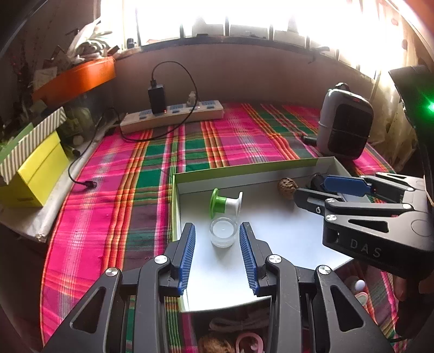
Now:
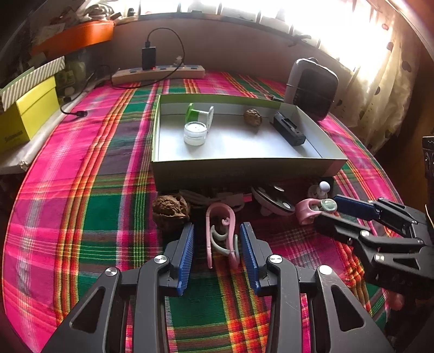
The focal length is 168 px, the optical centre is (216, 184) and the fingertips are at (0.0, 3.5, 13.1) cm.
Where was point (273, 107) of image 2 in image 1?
[308, 165]
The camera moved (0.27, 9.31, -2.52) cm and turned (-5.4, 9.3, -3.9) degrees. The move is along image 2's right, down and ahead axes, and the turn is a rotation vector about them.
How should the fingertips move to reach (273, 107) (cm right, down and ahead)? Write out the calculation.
In image 1: (308, 165)
Lens distortion: too large to triangulate
Depth by eye ~ 25.8 cm
Right of the camera ~ 9.8 cm
Down from the camera ~ -13.4 cm
Offset = (right, down, depth) - fingertips = (9.8, -13.4, 25.8) - (0.0, 3.5, 13.1) = (9.8, -16.9, 12.7) cm
Is that point where the fingertips would close? no
